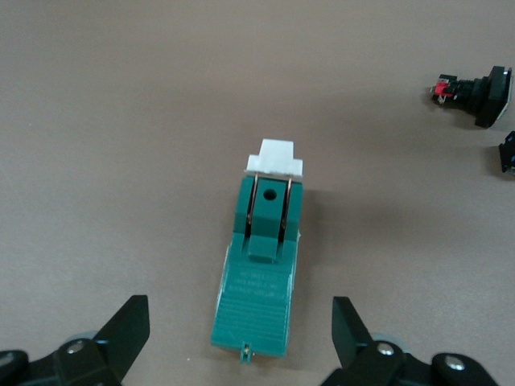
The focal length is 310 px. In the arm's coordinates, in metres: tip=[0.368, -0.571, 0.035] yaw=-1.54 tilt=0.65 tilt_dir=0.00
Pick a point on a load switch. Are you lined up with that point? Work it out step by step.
Load switch: at (261, 273)
Spot straight below the gripper: (241, 319)
Error right in the picture ≈ 0.012 m
Error up in the picture ≈ 0.028 m
Picture right, in the arm's axes = (cos(yaw), sin(yaw)) = (cos(-1.54), sin(-1.54)) = (0.031, -1.000)
Picture up, in the arm's axes = (-sin(yaw), cos(yaw)) = (1.000, 0.031)
Move = error right * picture right + error up * picture up = 0.012 * (0.031, -1.000) + 0.028 * (1.000, 0.031) = (0.028, -0.011) m
Goal = tip + move = (0.368, -0.571) + (0.028, -0.011) = (0.396, -0.582) m
Length of the move = sqrt(0.028^2 + (-0.011)^2) = 0.030 m
Lined up (within 0.02 m)? 0.030 >= 0.02, so no
